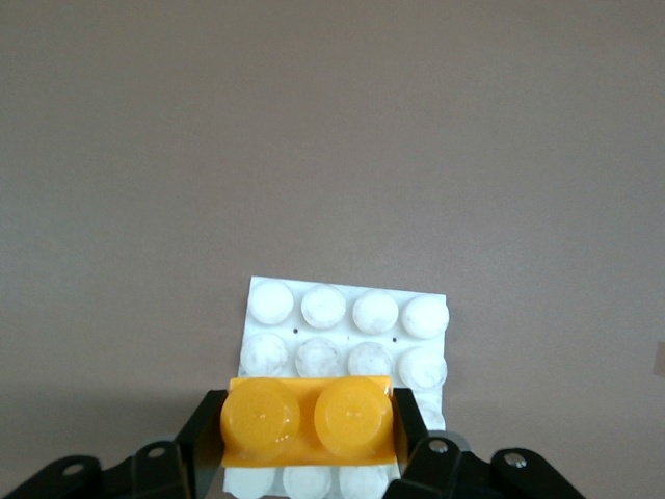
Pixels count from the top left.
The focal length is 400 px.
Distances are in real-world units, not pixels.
the spot at pixel (15, 138) to the spot at pixel (597, 96) dist ... 41.8 cm
distance from camera to the spot at pixel (403, 89) ... 29.3 cm
straight-line distance the spot at pixel (403, 89) to the spot at pixel (589, 327) ... 20.8 cm
the spot at pixel (15, 138) observed depth ... 27.1 cm
depth at the spot at pixel (597, 96) ... 30.0 cm
the spot at pixel (429, 199) distance to camera ... 27.7 cm
the spot at pixel (589, 327) depth value ... 26.4 cm
